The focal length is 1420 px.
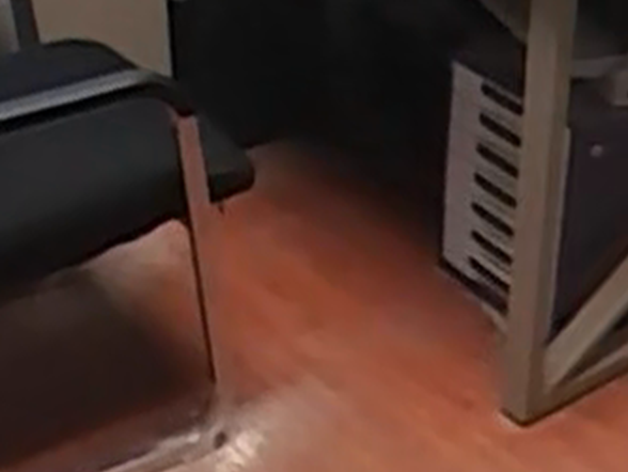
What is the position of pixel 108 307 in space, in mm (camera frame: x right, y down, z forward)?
(-317, 110, 2180)

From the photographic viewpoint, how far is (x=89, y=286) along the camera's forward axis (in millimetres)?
2190

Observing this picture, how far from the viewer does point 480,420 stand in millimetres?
1997

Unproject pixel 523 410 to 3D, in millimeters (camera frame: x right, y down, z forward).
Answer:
(291, 243, 2000)

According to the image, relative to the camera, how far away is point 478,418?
6.564ft

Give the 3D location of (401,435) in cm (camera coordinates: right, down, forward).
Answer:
(11.8, 26.9, 193.8)

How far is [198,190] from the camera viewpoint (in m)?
1.742

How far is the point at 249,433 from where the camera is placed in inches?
75.19

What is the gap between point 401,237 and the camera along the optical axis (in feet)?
7.374

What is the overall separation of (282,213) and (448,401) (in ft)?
1.443

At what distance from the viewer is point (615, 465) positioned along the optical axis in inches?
76.25

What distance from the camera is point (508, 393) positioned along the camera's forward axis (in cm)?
200.9

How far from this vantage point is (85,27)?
1.931m

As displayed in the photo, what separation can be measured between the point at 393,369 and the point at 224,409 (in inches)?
10.67
